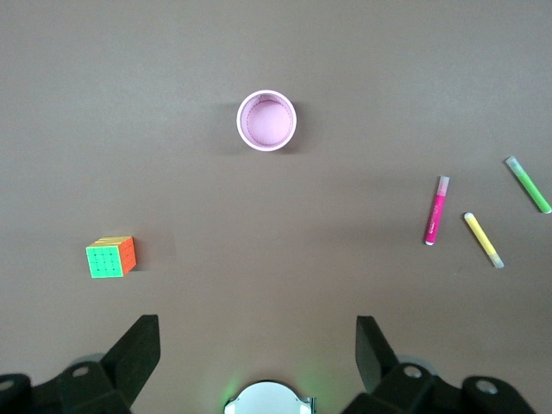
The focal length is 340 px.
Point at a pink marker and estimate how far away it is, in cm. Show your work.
Position in the image: (443, 183)
Edge pixels: (429, 244), (445, 177)
Size in pixels = √((445 - 429)² + (244 - 177)²) = 69 px
Actual size ≈ 12.9 cm
Depth = focal length · actual size / size in pixels = 340 · 12.9 / 69 = 63.6 cm
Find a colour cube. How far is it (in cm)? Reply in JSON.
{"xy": [112, 258], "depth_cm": 59.0}
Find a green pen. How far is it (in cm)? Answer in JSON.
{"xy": [512, 163], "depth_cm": 60.5}
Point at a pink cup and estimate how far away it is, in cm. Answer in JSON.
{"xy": [267, 116], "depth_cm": 58.7}
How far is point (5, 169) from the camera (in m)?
0.614
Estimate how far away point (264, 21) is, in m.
0.558
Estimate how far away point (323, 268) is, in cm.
65.7
